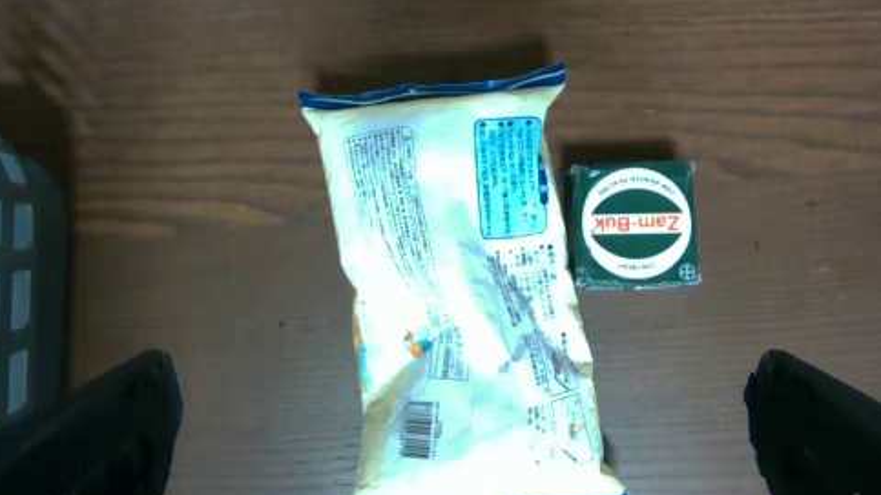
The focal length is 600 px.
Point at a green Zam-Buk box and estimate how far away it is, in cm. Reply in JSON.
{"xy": [633, 214], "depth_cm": 29.8}
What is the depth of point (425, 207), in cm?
28.2
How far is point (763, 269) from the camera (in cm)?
31.9
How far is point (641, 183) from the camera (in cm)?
29.9
